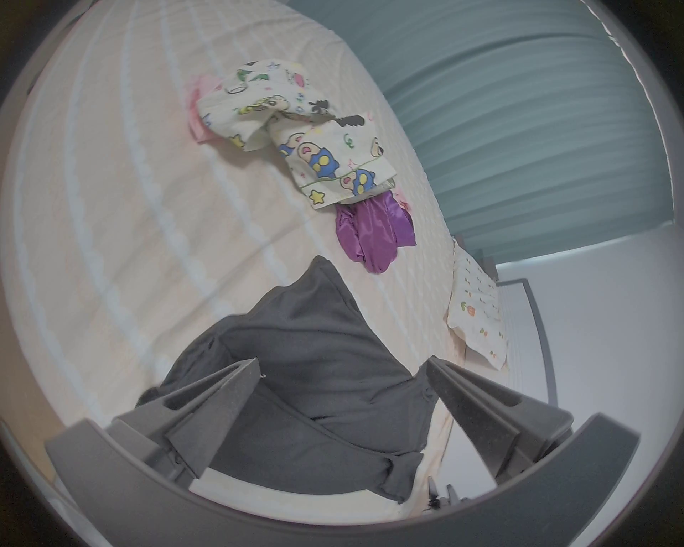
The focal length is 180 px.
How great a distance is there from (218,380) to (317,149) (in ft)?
0.814

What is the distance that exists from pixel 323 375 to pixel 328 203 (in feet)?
0.777

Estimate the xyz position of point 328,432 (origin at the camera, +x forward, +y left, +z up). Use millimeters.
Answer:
(193, 16, -206)

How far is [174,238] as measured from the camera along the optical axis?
13.5cm

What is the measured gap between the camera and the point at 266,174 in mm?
217

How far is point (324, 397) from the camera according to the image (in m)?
0.211

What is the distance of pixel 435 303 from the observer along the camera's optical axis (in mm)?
592

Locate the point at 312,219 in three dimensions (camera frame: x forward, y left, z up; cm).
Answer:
(26.3, 4.2, 8.0)

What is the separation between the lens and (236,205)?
0.184 metres

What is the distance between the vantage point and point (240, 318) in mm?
171

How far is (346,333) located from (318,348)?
0.169 feet

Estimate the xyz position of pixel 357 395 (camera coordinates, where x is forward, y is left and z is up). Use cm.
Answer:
(25.0, -2.6, -18.6)

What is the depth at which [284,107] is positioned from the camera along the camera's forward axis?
150 millimetres

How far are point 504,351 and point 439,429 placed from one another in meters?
0.473

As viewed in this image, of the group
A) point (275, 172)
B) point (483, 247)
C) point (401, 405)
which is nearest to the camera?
point (275, 172)

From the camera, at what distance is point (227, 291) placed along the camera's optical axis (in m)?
0.166

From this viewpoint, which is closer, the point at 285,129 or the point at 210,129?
the point at 210,129

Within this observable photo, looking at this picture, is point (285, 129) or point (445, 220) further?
point (445, 220)

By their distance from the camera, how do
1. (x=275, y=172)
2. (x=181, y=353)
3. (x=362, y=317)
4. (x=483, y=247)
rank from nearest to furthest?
1. (x=181, y=353)
2. (x=275, y=172)
3. (x=362, y=317)
4. (x=483, y=247)

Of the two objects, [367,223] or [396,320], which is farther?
[396,320]

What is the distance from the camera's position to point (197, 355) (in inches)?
5.22

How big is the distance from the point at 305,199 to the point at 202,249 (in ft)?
0.527

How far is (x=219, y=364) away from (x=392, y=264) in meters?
0.371
